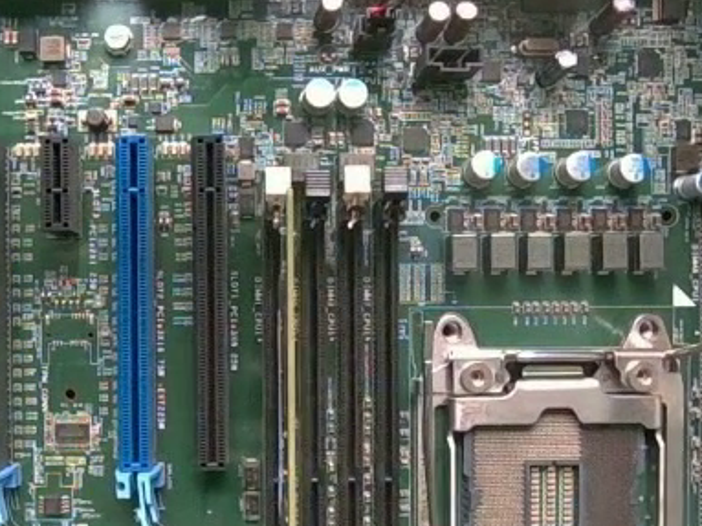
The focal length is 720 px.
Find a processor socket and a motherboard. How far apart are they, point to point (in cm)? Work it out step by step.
Processor socket: at (556, 495), depth ≈ 20.3 cm
Motherboard: at (54, 338), depth ≈ 20.3 cm
Gap in the image plane ≈ 14.8 cm
Depth gap = 20.3 - 20.3 = 0.0 cm
Distance = √(gap in the image plane² + depth gap²) = √(14.8² + 0.0²) = 14.8 cm
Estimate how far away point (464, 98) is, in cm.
20.3
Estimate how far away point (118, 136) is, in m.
0.202
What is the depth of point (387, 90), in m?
0.203
